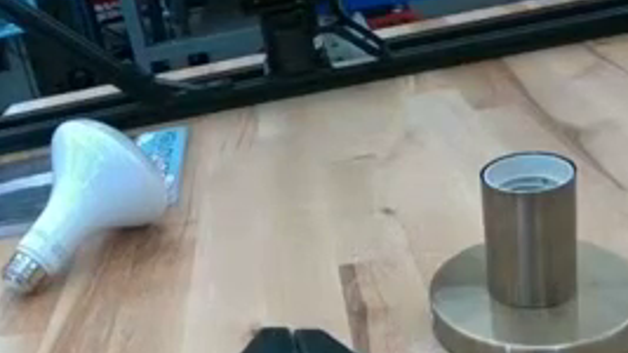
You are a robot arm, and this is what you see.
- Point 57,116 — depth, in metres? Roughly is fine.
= 0.74
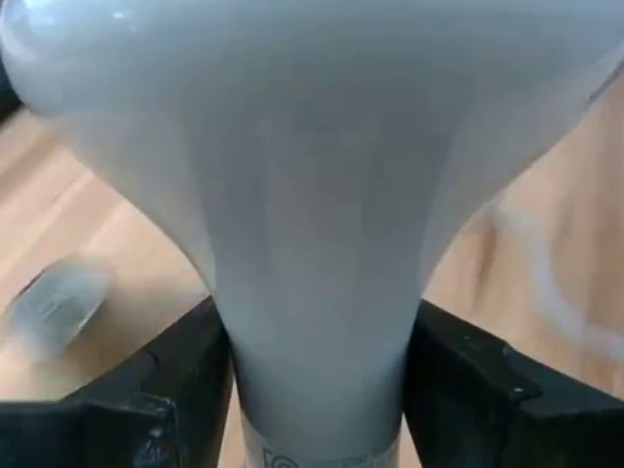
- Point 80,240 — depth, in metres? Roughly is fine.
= 0.33
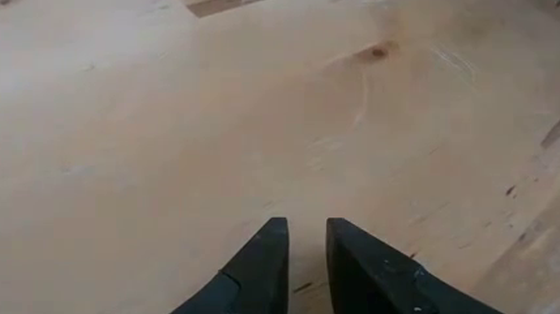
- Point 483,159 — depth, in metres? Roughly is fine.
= 0.16
